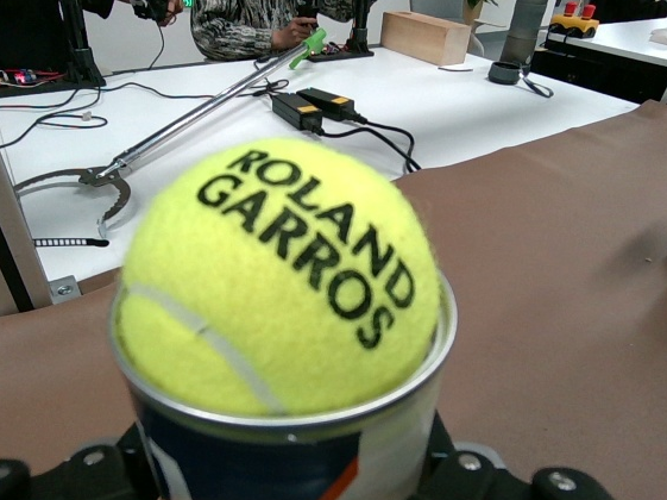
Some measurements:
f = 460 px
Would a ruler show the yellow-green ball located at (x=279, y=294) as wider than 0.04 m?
yes
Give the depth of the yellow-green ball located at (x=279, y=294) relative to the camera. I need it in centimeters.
about 7.8 cm
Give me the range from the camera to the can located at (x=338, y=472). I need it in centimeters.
about 8.9 cm
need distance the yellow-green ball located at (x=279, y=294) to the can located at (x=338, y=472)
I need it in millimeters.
about 39 mm
